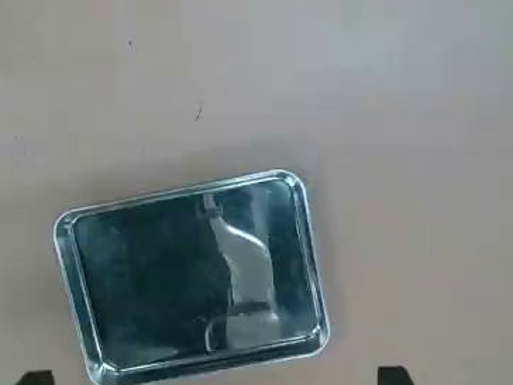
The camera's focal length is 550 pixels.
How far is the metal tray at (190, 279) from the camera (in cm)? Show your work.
Actual size ≈ 26.5 cm
Opposite edges: (71, 301), (314, 258)
Apparent size = √((314 − 71)² + (301 − 258)²) = 247 px
Distance from the camera = focal length × actual size ÷ apparent size = 550 × 26.5 ÷ 247 = 59.0 cm
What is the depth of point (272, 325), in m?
0.594
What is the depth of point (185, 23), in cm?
55.1
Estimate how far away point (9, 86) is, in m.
0.561
